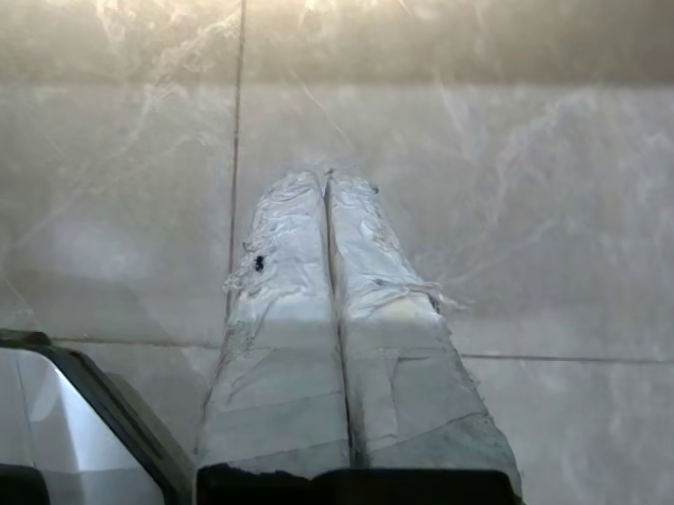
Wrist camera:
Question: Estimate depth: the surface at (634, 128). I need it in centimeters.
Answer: ~73.2 centimeters

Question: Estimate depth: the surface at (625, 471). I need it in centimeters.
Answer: ~67.3 centimeters

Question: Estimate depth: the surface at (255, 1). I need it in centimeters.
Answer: ~72.9 centimeters

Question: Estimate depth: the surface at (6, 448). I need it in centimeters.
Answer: ~41.3 centimeters

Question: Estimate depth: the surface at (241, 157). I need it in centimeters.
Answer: ~69.6 centimeters

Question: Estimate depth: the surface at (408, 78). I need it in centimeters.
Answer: ~72.6 centimeters

